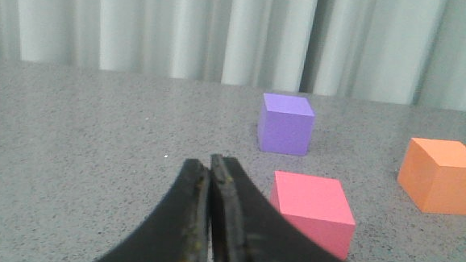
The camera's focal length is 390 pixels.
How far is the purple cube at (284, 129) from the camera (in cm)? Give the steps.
Real size: about 7.6 cm
Edge pixels: (282, 152), (289, 96)
Size in the image = sqrt((289 - 282)^2 + (152 - 96)^2) = 56 px
Depth = focal length * real size / size in the image = 390 * 7.6 / 56 = 52.9 cm
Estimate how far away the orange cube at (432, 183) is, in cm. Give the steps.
Real size: about 8.3 cm
Edge pixels: (431, 212), (435, 139)
Size in the image = sqrt((435 - 431)^2 + (212 - 139)^2) = 73 px
Depth = focal length * real size / size in the image = 390 * 8.3 / 73 = 44.3 cm
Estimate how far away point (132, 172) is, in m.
0.444
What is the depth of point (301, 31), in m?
0.704
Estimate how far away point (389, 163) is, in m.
0.524
